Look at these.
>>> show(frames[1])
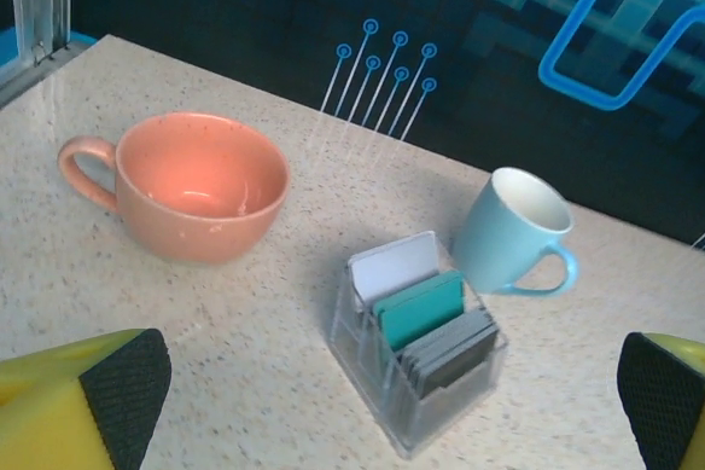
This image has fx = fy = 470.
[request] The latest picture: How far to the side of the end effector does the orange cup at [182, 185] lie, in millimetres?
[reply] 172 mm to the left.
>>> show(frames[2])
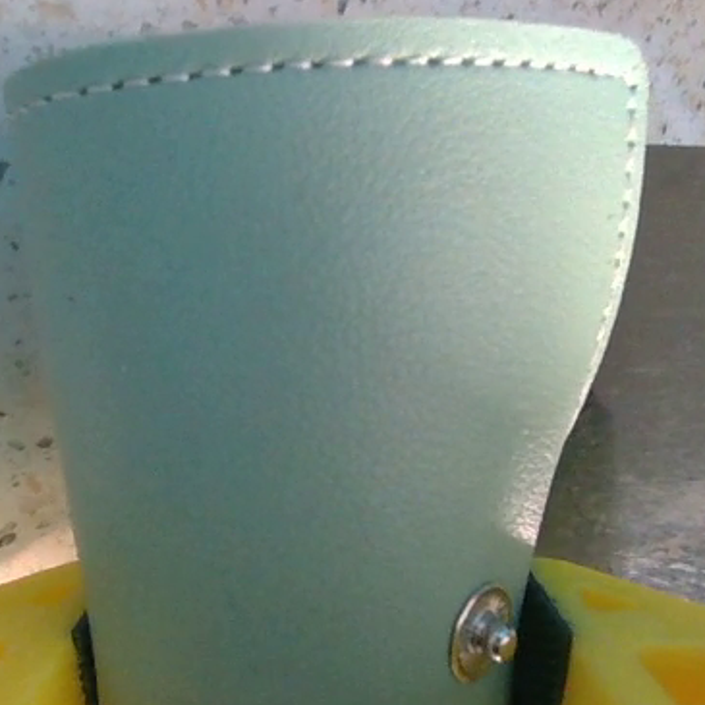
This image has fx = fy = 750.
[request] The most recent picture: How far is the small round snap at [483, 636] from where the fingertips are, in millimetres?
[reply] 29 mm.
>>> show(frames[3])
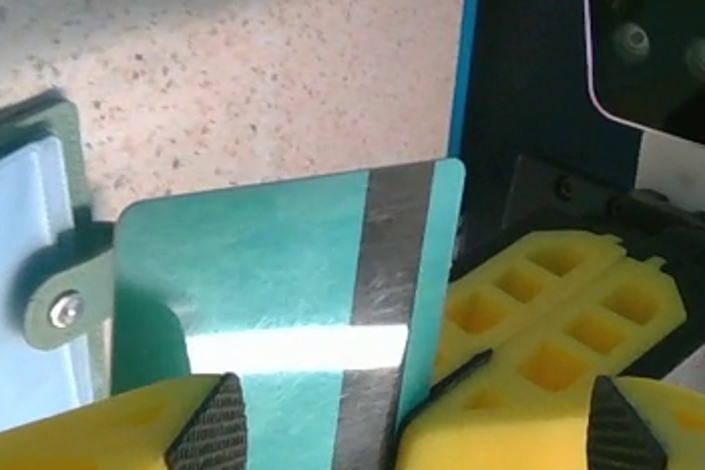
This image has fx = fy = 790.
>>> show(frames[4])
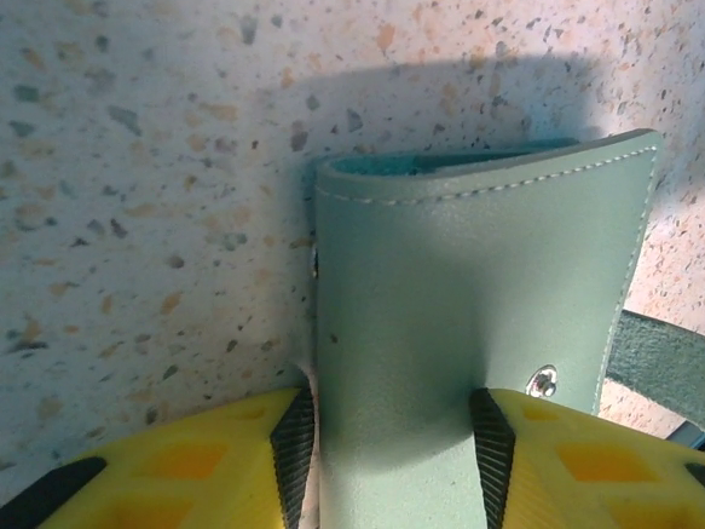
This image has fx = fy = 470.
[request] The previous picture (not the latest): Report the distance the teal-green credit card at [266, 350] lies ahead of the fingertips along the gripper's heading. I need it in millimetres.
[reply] 12 mm.
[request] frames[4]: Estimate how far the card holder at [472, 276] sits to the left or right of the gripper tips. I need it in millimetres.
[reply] 13 mm to the right.
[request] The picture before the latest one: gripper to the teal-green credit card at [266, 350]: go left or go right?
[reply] Left.
